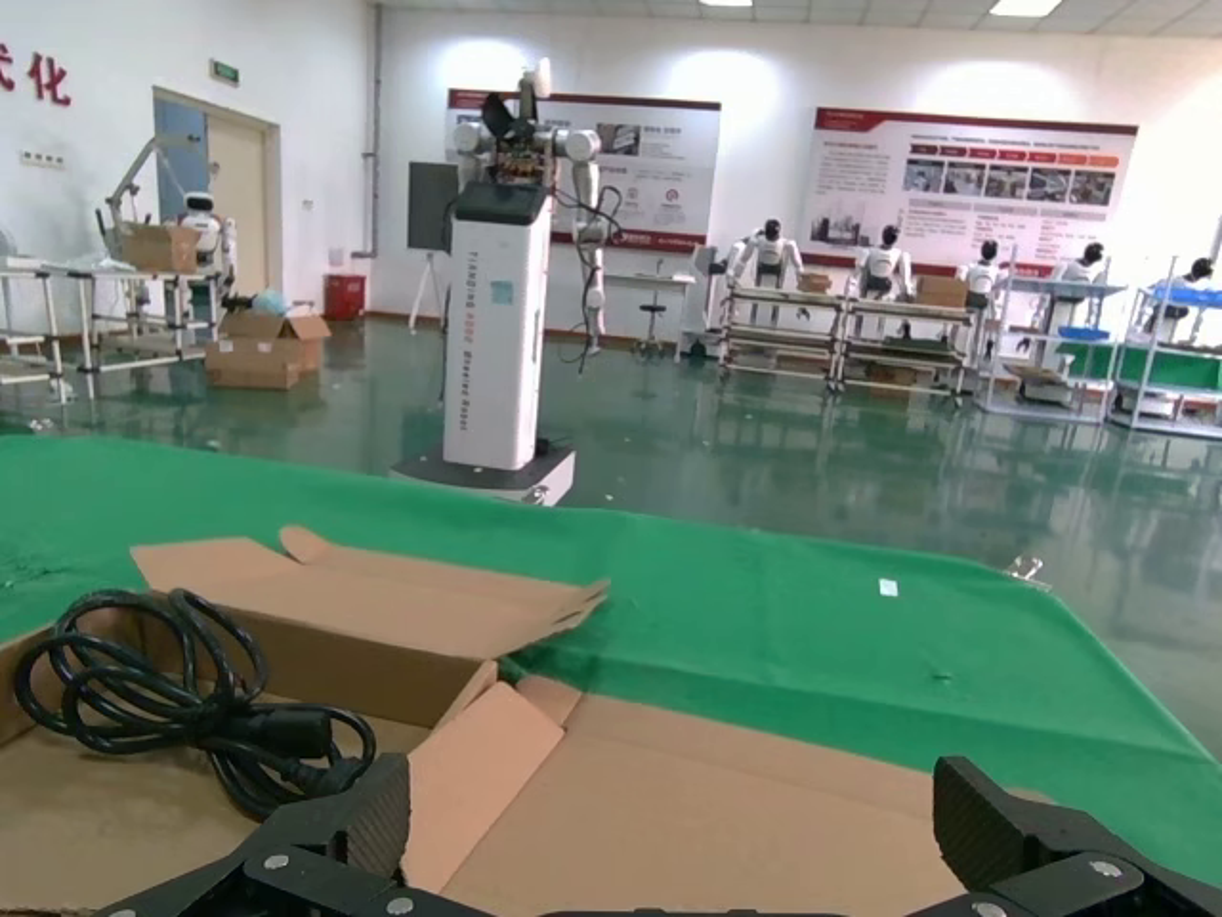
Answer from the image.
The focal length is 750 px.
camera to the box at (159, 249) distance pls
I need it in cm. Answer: 457.3 centimetres
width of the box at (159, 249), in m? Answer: 0.278 metres
